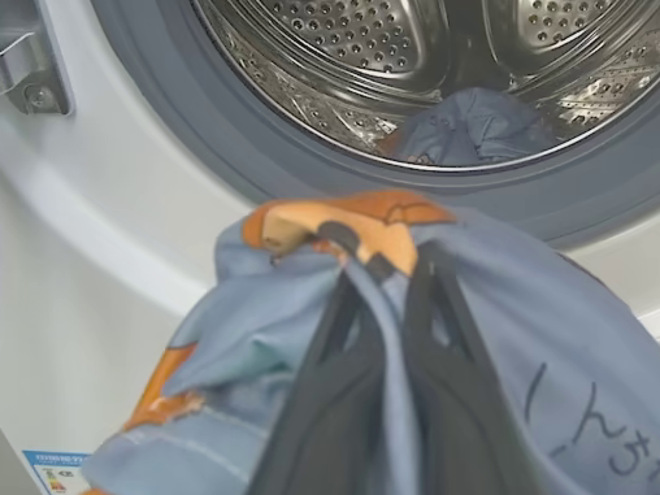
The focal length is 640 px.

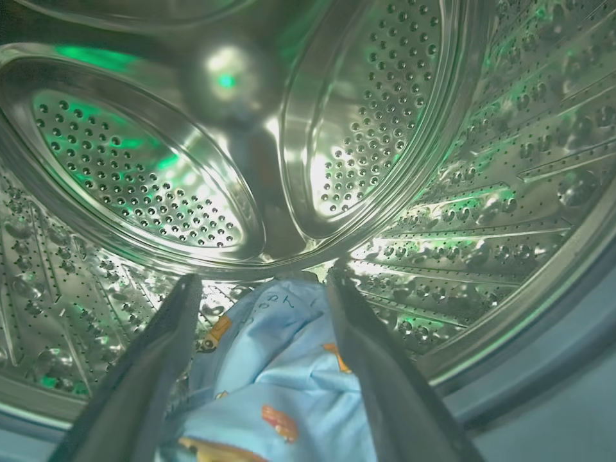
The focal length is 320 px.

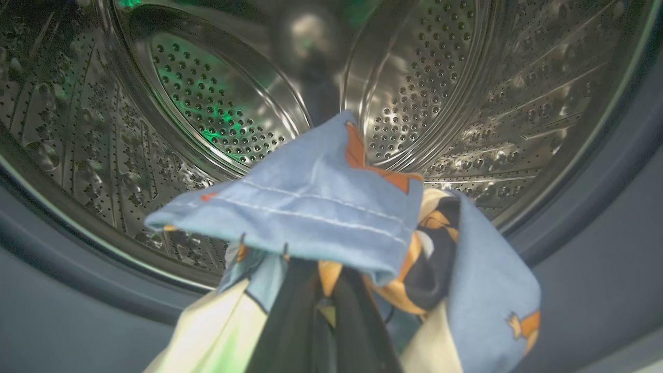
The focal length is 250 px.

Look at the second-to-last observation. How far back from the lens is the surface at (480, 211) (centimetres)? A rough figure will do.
32
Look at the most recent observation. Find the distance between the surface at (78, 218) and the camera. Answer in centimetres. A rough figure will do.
14
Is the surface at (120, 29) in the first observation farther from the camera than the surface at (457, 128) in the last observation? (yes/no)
no
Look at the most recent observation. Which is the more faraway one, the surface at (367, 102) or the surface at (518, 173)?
surface at (367, 102)
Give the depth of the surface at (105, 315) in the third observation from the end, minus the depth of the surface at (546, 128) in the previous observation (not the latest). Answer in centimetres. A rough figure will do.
11
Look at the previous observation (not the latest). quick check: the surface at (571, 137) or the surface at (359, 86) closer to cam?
surface at (571, 137)
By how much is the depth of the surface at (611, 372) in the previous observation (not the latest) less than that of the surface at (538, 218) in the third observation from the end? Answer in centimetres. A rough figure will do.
22
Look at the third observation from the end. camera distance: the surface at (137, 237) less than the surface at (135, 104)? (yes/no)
no
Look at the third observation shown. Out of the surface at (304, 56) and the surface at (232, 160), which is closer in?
surface at (304, 56)
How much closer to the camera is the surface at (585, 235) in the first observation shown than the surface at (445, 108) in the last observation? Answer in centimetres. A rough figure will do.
6
